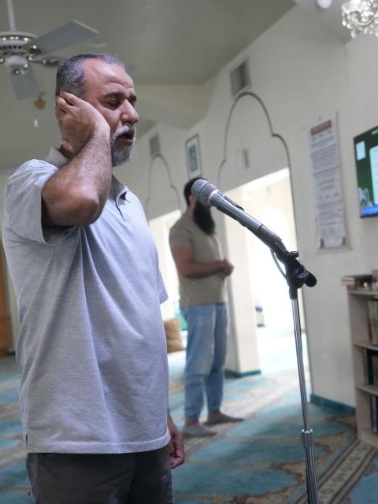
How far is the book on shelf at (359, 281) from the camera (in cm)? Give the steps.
Edges: (341, 281), (373, 281)
Real span across the line of sight ≈ 18.7 cm
Span in pixels = 373 − 341 = 32 px
Focal length ≈ 590 px
Depth = focal length × real span ÷ span in pixels = 590 × 18.7 ÷ 32 = 344.8 cm
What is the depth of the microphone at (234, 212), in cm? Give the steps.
Edges: (196, 181), (286, 251)
Real span across the line of sight ≈ 26.2 cm
Span in pixels = √((286 − 196)² + (251 − 181)²) = 114 px
Depth = focal length × real span ÷ span in pixels = 590 × 26.2 ÷ 114 = 135.6 cm
